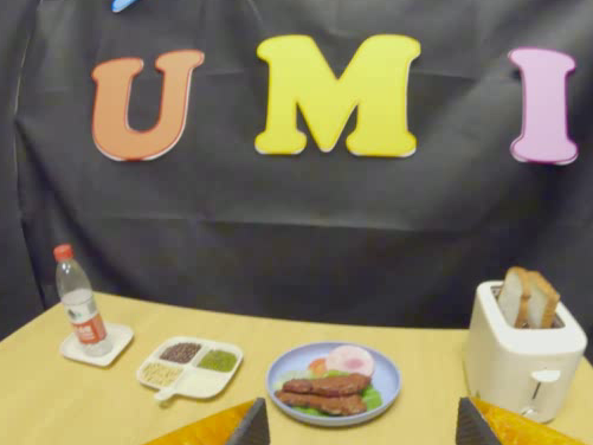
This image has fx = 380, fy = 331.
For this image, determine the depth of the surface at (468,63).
approx. 70.4 centimeters
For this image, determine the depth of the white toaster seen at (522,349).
approx. 36.0 centimeters
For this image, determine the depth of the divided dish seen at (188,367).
approx. 56.7 centimeters
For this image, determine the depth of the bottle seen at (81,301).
approx. 55.9 centimeters
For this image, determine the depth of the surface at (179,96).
approx. 83.3 centimeters
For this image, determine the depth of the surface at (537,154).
approx. 69.4 centimeters
